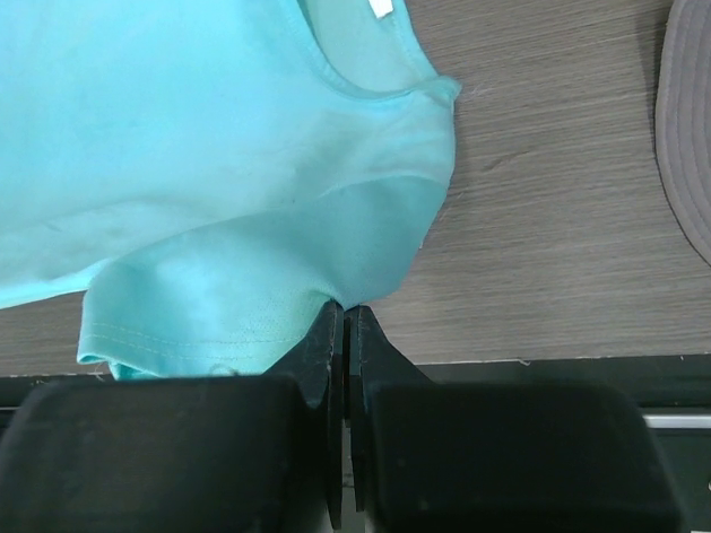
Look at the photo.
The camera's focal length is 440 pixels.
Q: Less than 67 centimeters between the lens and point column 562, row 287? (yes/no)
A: Yes
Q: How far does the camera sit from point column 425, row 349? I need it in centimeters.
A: Around 34.7 centimeters
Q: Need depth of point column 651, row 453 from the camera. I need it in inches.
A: Around 1.2 inches
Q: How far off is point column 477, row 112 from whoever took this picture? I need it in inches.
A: Around 12.6 inches
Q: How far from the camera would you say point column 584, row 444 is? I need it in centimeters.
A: Around 3.1 centimeters
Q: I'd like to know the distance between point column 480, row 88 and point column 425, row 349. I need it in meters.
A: Around 0.199 meters
